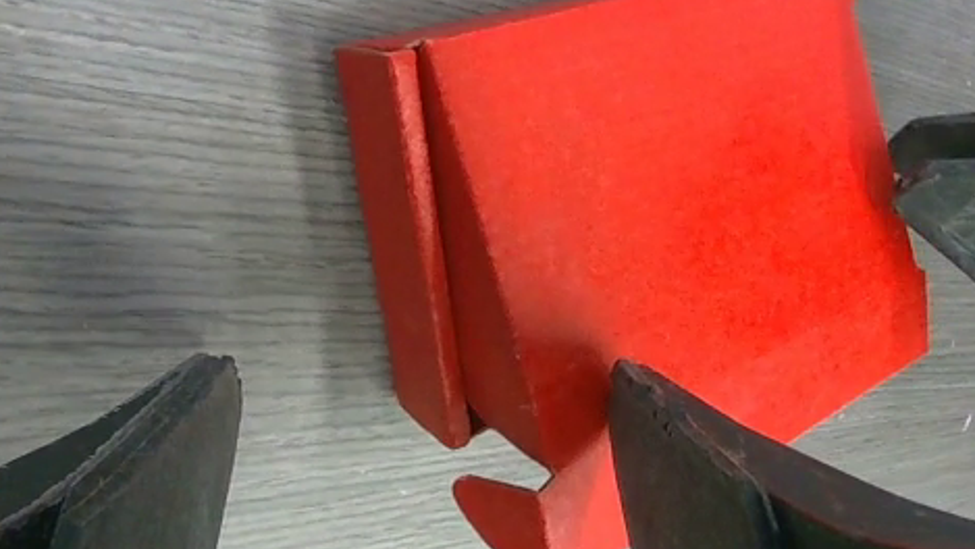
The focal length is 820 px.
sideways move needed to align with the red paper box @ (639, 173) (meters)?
right: 0.041 meters
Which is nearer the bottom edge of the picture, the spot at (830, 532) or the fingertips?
the spot at (830, 532)
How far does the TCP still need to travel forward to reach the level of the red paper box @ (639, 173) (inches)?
1.2 inches
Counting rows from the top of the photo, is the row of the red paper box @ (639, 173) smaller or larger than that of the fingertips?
smaller
